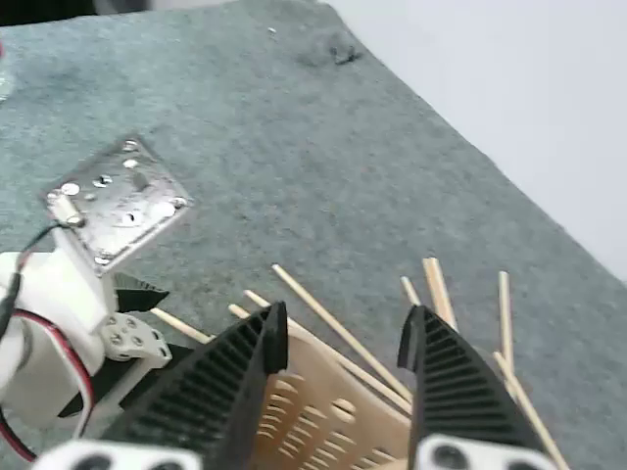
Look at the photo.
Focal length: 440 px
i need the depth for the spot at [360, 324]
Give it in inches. 14.3in.
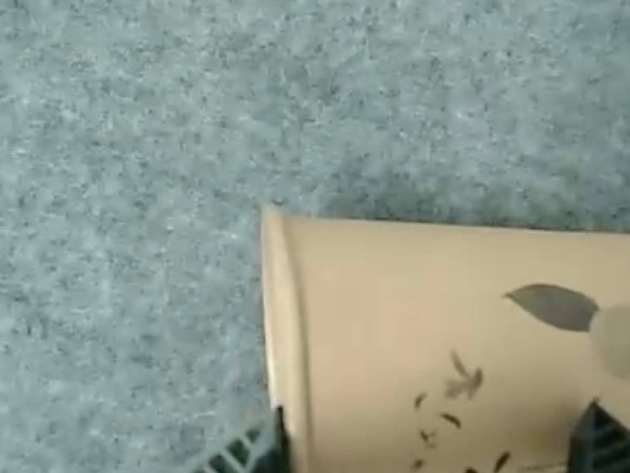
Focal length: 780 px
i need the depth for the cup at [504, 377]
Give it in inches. 5.2in.
